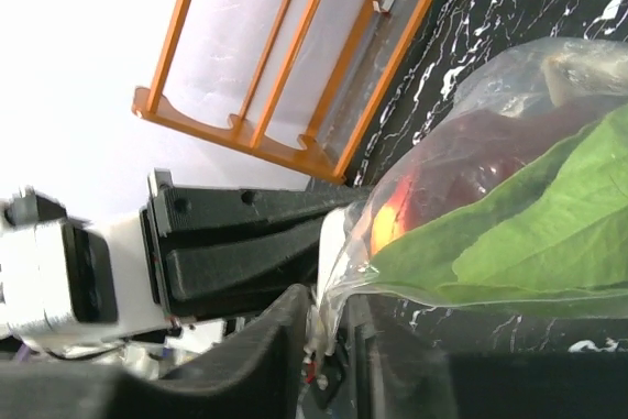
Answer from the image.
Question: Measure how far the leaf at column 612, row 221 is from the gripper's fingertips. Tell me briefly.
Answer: The leaf at column 612, row 221 is located 10.0 centimeters from the end effector's fingertips.

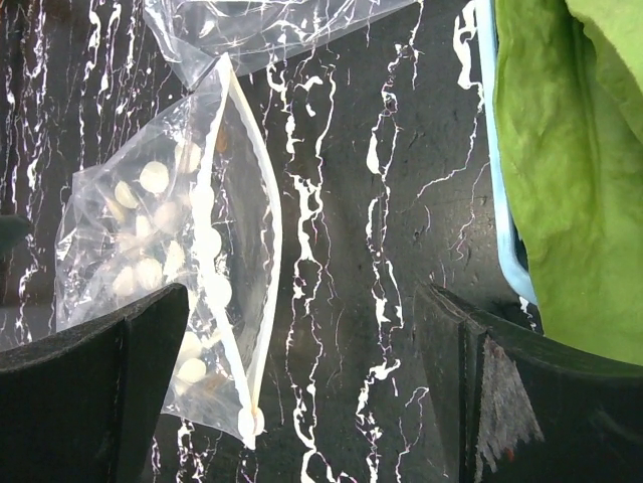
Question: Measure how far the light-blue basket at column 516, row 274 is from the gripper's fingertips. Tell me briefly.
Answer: The light-blue basket at column 516, row 274 is located 7.7 centimeters from the end effector's fingertips.

